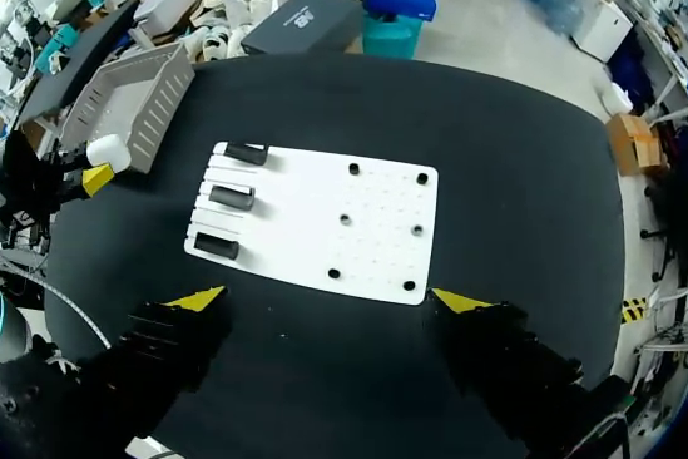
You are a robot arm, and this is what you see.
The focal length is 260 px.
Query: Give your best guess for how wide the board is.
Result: 6.2 in.
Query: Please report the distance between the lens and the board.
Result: 11.9 in.
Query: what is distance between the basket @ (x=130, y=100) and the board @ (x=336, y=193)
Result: 20.6 in.
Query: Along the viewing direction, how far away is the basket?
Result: 17.6 in.
